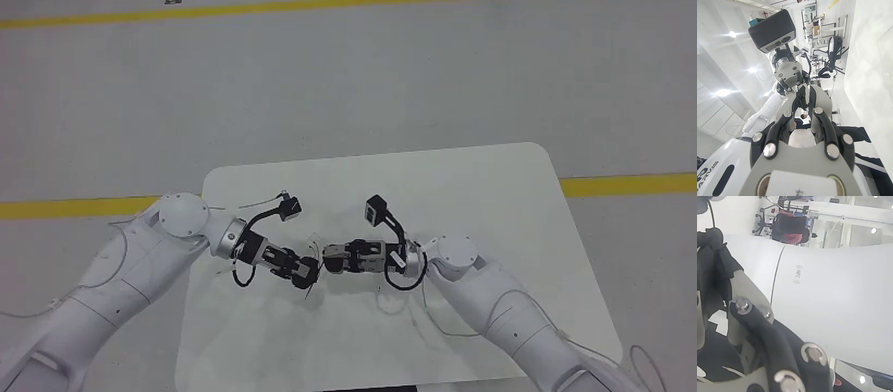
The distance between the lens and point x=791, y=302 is 0.401 m.
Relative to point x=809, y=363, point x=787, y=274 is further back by 0.319 m.
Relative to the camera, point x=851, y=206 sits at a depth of 4.466 m.
